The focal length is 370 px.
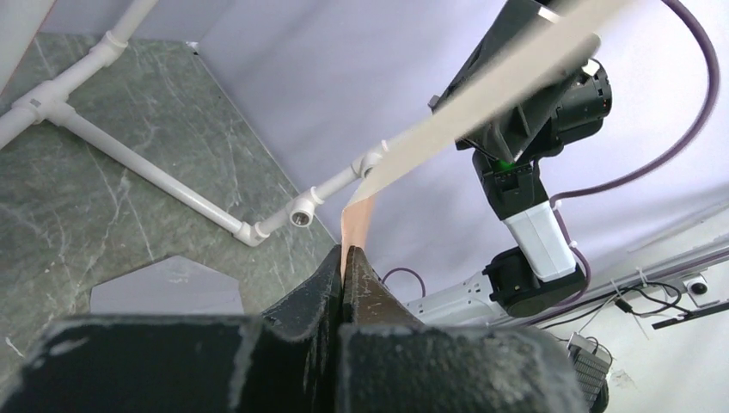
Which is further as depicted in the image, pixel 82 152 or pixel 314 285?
pixel 82 152

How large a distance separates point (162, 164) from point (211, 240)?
0.512ft

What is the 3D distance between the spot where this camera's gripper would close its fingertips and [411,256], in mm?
828

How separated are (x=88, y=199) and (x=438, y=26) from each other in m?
0.688

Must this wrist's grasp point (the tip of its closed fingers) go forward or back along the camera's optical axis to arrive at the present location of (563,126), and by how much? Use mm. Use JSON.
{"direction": "forward", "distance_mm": 192}

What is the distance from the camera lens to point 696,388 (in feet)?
3.401

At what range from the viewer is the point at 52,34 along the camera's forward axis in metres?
0.594

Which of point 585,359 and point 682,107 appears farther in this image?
point 585,359

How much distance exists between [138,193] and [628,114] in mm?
931

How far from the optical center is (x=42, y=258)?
434 millimetres

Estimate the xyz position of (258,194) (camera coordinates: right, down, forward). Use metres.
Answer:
(-0.227, -0.030, 0.800)

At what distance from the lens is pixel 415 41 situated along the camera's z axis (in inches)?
30.47

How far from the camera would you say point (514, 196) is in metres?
0.393

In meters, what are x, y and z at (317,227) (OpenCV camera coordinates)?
(-0.112, 0.046, 0.910)

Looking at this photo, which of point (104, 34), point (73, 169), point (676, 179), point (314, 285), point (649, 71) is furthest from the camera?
point (676, 179)

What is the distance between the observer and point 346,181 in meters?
0.595

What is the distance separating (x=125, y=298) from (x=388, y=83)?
637 millimetres

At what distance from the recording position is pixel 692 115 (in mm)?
729

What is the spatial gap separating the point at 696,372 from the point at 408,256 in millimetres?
873

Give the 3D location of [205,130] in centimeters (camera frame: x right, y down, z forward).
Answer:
(-32.7, -16.3, 76.7)

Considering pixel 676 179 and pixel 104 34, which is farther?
pixel 676 179

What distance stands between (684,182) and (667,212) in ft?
0.235

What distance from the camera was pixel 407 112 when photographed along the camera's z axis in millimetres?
830

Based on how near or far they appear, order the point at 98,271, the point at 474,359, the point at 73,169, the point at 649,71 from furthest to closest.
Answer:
the point at 649,71 > the point at 73,169 > the point at 98,271 > the point at 474,359

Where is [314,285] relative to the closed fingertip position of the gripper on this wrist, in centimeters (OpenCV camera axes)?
(-0.7, 0.3, -4.8)

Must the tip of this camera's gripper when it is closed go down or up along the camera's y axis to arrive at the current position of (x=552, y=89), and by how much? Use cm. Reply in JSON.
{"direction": "up", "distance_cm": 10.1}

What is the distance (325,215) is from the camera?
981mm
